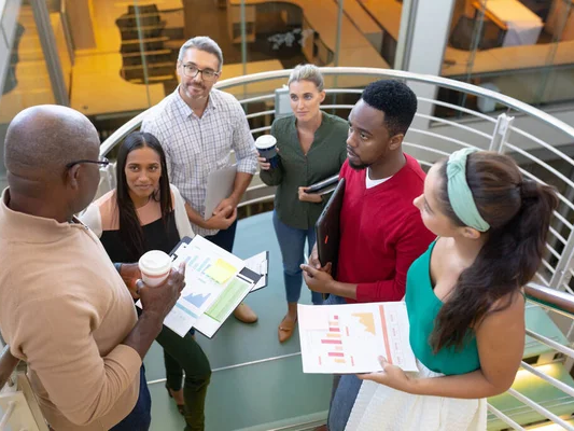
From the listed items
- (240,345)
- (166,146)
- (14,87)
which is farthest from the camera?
(14,87)

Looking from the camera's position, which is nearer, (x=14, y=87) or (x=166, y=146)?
(x=166, y=146)

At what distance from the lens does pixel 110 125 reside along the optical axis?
8.00 m

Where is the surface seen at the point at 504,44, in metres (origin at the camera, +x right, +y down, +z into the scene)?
(3.51, -2.76, 8.11)

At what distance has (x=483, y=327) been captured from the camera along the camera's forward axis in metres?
1.39

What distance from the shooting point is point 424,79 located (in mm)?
3839

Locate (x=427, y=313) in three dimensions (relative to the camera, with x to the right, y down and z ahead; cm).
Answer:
(44, 31, 159)

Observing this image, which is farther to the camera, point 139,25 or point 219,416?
point 139,25

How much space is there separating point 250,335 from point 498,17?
6.88m

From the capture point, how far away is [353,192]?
6.98 ft

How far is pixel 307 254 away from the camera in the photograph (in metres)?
3.16

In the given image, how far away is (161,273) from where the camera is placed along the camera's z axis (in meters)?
1.61

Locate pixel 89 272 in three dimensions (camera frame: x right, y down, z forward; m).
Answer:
(-0.53, 0.15, 1.33)

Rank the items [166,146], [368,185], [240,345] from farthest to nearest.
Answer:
[240,345]
[166,146]
[368,185]

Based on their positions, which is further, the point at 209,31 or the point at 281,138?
the point at 209,31

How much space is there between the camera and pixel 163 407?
275 cm

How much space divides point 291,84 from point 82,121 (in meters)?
1.45

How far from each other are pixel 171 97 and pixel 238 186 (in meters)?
0.63

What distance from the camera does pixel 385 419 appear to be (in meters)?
1.79

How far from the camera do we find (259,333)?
127 inches

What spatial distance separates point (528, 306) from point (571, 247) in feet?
1.59

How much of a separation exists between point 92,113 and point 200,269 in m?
6.67

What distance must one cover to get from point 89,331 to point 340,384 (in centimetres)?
116
